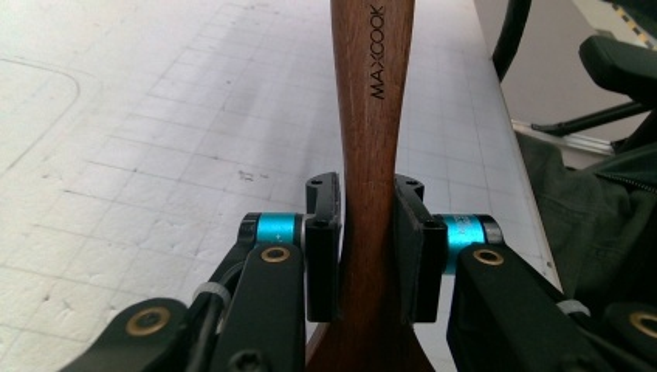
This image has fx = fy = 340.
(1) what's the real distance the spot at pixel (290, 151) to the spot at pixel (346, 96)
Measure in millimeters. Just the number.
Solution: 115
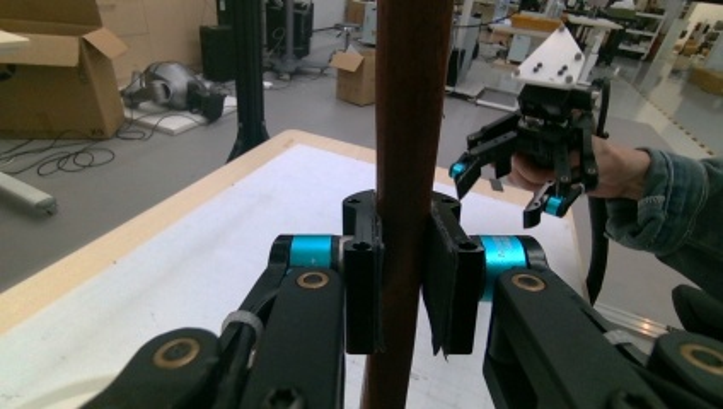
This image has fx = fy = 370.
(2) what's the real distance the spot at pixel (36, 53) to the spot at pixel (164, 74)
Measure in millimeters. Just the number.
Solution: 695
